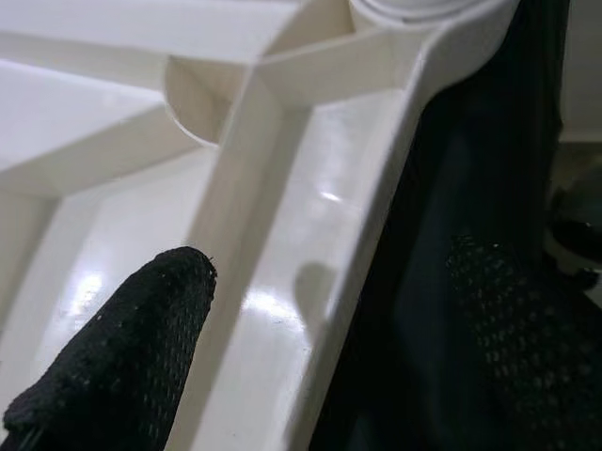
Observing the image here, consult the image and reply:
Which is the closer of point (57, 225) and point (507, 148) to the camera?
point (507, 148)

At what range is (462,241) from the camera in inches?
3.82

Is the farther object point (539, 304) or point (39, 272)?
point (39, 272)

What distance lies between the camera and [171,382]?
71mm

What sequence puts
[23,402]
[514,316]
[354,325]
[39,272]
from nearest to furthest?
[23,402] → [514,316] → [354,325] → [39,272]

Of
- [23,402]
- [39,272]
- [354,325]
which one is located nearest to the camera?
[23,402]

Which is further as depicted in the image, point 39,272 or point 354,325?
point 39,272

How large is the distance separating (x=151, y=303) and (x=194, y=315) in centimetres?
1.7

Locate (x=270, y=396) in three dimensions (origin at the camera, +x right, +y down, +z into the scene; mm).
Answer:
(-13, 70, 156)

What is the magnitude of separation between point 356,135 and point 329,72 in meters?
0.031

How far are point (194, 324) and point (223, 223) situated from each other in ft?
0.330

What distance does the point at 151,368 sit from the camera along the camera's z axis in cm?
6.4

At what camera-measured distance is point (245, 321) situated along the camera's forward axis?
174 mm

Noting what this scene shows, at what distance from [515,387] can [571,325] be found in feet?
0.052

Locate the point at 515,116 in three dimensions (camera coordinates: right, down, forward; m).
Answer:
(0.088, -0.045, 0.158)

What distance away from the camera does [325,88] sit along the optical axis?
0.605 feet

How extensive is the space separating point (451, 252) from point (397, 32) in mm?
95

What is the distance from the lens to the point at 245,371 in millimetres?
166

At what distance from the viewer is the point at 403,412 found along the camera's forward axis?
136 mm

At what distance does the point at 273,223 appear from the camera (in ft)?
0.605

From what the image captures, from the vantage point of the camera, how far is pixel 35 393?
54 millimetres

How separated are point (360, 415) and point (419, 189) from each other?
0.092 m

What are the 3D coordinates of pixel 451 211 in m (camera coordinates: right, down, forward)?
(0.059, -0.005, 0.155)
